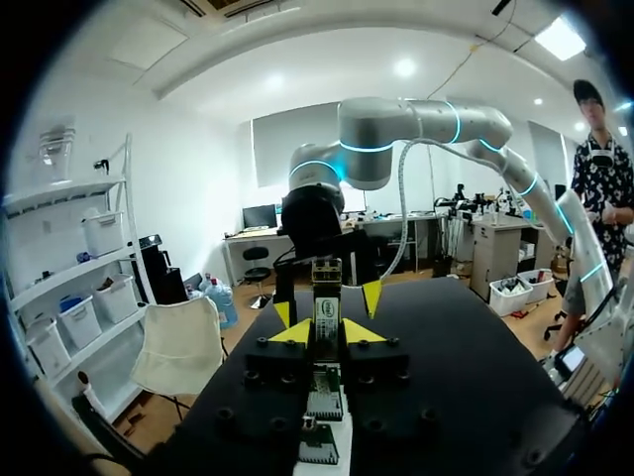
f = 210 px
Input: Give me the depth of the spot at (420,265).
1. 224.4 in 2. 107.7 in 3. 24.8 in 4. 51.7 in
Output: 2. 107.7 in
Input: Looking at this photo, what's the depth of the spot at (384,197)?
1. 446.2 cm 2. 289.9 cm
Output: 2. 289.9 cm
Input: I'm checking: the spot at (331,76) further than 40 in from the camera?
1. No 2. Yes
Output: 2. Yes
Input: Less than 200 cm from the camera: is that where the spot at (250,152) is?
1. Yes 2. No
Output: 2. No
